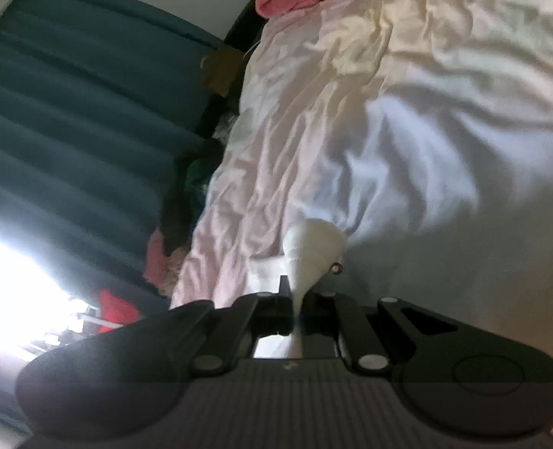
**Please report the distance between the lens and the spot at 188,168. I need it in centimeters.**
118.6 cm

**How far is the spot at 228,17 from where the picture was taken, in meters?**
1.171 m

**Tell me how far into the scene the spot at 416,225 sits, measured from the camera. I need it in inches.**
6.8 in

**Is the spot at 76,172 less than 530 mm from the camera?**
no

